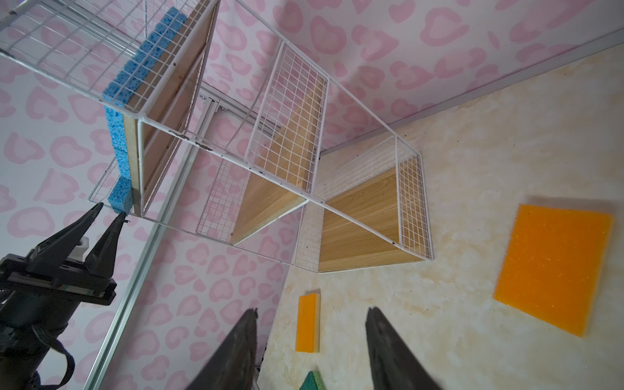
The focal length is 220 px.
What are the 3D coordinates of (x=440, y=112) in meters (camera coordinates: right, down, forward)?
(0.260, -0.156, 0.435)

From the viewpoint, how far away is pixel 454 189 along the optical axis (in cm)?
35.9

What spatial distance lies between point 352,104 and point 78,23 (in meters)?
0.712

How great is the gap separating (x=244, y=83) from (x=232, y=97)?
102 mm

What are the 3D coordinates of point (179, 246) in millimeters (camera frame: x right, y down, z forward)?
(-387, 141, 647)

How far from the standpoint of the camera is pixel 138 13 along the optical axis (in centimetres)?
50.1

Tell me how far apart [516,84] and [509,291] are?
11.52 inches

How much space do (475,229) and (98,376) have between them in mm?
847

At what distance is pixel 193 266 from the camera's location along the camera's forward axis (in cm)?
66.3

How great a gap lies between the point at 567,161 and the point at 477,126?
12.8 centimetres

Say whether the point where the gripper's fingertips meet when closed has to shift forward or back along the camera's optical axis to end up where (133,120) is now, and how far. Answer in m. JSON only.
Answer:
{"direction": "forward", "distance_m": 0.074}

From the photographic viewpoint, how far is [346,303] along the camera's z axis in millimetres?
467

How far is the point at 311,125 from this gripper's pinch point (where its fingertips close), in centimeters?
22.9

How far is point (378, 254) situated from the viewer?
1.393 feet

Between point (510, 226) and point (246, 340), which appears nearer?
point (246, 340)

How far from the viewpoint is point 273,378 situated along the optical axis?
1.924 feet

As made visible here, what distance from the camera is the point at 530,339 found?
0.236 metres

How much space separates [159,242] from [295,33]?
1.919 ft

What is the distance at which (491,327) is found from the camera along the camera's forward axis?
266mm

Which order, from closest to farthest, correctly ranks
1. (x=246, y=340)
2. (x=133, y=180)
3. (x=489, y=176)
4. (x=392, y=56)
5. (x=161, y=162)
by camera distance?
(x=246, y=340) < (x=133, y=180) < (x=489, y=176) < (x=161, y=162) < (x=392, y=56)

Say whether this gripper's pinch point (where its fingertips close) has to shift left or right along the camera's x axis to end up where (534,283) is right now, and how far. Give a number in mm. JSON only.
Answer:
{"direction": "right", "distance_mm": 243}

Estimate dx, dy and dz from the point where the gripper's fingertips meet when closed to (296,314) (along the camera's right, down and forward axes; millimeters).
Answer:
(-37, 255, 504)

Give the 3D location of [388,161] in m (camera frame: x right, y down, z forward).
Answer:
(0.179, -0.073, 0.500)

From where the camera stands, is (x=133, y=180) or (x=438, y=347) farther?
(x=438, y=347)

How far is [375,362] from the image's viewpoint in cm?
7.9

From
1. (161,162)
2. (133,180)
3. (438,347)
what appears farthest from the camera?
(161,162)

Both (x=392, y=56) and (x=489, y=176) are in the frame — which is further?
(x=392, y=56)
